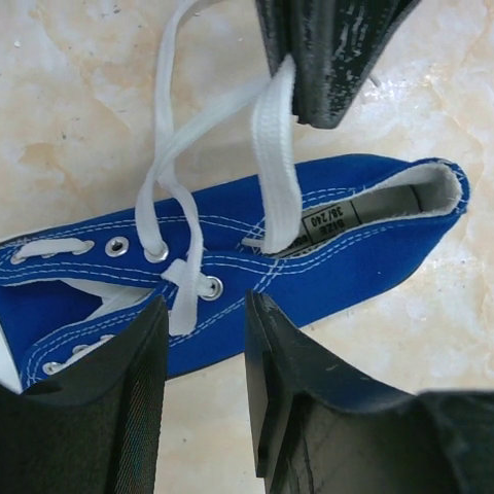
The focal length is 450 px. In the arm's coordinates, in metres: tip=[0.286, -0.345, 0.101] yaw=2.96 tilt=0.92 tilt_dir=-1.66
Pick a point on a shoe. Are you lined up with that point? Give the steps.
Shoe: pixel (344, 248)
Where the gripper would land, going straight down: (217, 300)
Error right in the image ≈ 0.049 m
Error up in the image ≈ 0.020 m
Image right, in the arm's axes = (cos(yaw), sin(yaw)) = (cos(2.96), sin(2.96)) = (-0.984, 0.181)
Image up, in the arm's axes = (-sin(yaw), cos(yaw)) = (-0.181, -0.984)
Move = error right × image right + error up × image up = 0.049 × (-0.984, 0.181) + 0.020 × (-0.181, -0.984) = (-0.052, -0.011) m
Target = tip + move = (0.286, -0.345) + (-0.052, -0.011) = (0.234, -0.356) m
Length of the move = √((-0.052)² + (-0.011)²) = 0.053 m
Lined up (within 0.02 m)? 0.053 ≥ 0.02, so no
